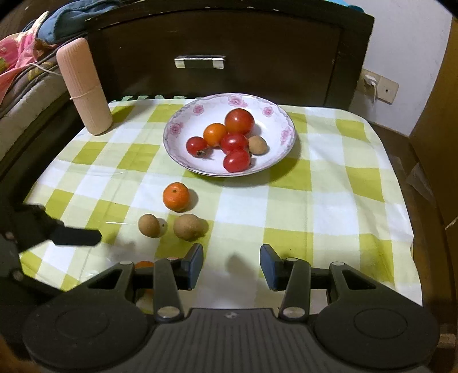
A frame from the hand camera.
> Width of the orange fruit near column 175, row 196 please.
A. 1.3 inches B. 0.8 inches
A
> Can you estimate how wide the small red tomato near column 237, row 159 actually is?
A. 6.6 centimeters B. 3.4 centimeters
B
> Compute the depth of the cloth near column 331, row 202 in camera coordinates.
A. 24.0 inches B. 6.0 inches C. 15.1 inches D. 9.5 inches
D
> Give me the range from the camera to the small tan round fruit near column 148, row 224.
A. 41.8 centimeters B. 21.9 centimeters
B
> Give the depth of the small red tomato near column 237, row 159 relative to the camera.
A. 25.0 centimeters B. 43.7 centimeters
A
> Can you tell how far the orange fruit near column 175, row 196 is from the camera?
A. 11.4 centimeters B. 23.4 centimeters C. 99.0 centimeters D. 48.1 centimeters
B
